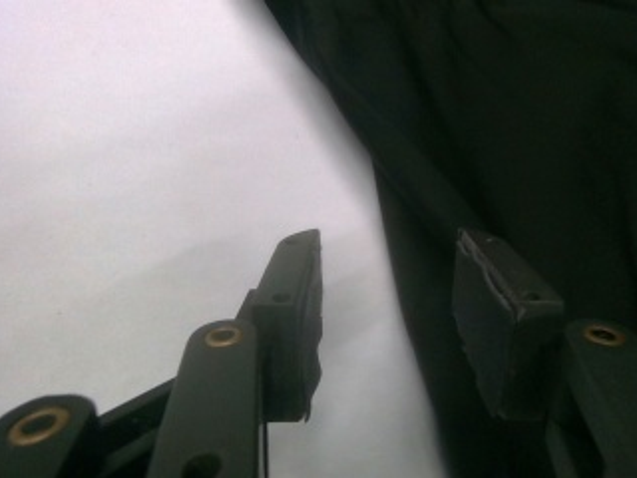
distance point (162, 144) to point (500, 28) (centimetres) = 14.0
point (548, 222) distance to camera (centimetres) = 12.8
true distance point (321, 94) to point (482, 261) (centimetres) = 10.8
